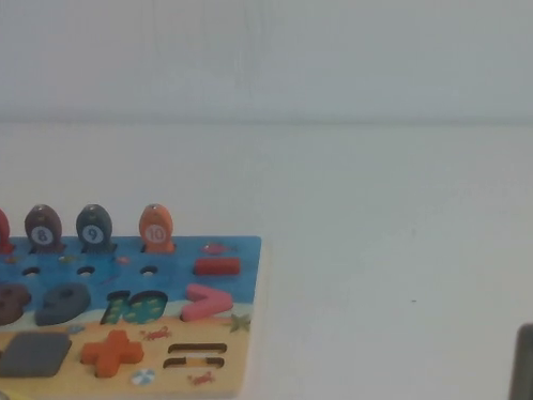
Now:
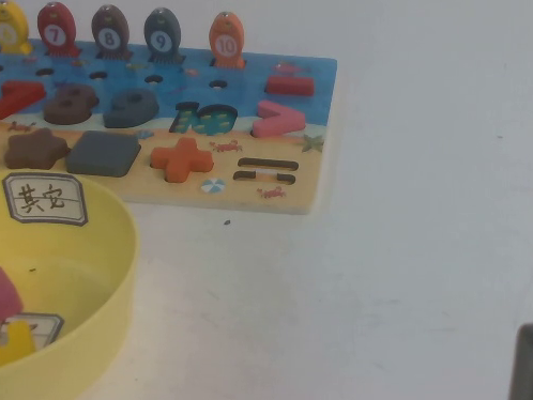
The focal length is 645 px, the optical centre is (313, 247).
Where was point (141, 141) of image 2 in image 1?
[72, 336]
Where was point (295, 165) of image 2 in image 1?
[224, 346]
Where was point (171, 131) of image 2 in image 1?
[102, 322]
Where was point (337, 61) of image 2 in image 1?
[261, 238]
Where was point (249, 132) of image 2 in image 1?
[179, 316]
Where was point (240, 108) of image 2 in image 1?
[170, 292]
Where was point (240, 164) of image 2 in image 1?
[170, 350]
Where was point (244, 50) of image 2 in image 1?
[173, 235]
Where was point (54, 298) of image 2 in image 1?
out of view
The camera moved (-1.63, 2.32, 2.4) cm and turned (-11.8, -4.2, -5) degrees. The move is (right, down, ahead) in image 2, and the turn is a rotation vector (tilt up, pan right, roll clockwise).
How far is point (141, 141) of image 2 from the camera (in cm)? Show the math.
Same point in image 1: (72, 336)
Lens distortion: small
Without the rotation = (72, 336) rotated by (11.8, 4.2, 5) degrees = (125, 183)
Disparity in y = 183 − 141 = 42 px
Pixels from centre = 183 − 247 = -64 px
Depth = (focal length × move down − pixels from centre × move ahead) ÷ disparity = (645 × 2.32 − (-64) × 2.4) ÷ 42 = (1496.4 − (-153.6)) ÷ 42 = 1650 ÷ 42 = 39.3 cm
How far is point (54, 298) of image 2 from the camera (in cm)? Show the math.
Same point in image 1: out of view, so can't triangulate
Depth by eye ≈ 29.9 cm
